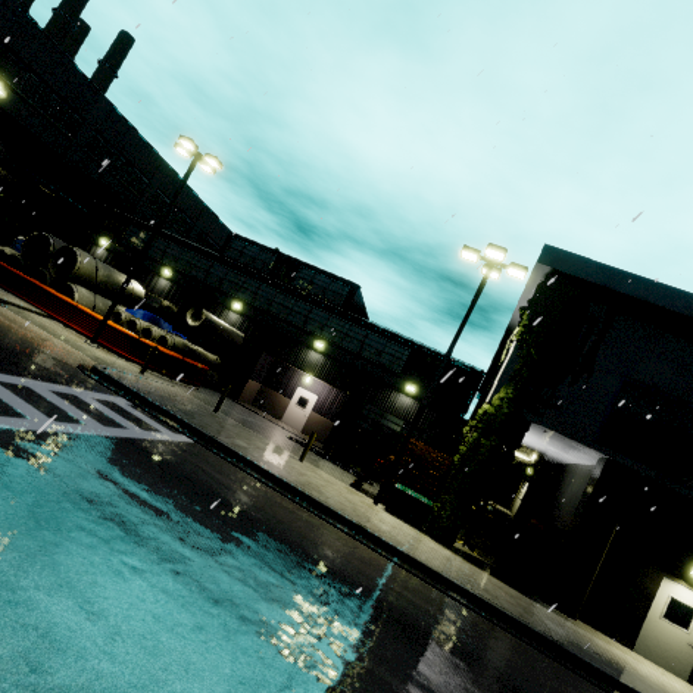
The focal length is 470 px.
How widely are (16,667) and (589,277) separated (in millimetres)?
17041

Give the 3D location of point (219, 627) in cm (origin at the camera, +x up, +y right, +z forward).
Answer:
(-309, -140, 507)

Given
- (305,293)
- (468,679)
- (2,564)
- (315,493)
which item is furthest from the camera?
(305,293)

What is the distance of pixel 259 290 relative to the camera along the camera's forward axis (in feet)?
98.3

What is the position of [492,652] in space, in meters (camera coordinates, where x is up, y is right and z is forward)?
(-5.68, 2.68, 8.78)

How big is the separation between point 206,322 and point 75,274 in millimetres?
7372

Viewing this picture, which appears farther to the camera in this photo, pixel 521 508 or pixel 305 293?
pixel 305 293

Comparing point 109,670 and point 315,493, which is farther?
point 315,493

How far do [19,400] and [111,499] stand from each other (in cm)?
379

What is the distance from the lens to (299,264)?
33.0 meters

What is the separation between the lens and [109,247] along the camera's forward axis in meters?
33.0

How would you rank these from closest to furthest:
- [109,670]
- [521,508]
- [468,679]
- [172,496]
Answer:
[109,670]
[468,679]
[172,496]
[521,508]

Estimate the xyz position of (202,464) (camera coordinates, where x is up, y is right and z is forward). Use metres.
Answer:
(-2.85, -3.50, 11.19)

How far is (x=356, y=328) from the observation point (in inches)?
1105

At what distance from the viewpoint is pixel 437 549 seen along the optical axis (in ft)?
47.0

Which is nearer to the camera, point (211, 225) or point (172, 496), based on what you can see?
point (172, 496)

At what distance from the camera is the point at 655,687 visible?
1136cm

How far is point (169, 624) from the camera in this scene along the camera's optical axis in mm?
4670

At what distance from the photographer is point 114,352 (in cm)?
2077

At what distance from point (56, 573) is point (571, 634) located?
12746 millimetres

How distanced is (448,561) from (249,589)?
8714mm

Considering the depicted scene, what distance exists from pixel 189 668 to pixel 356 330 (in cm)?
2425

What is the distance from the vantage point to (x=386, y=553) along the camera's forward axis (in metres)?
11.5
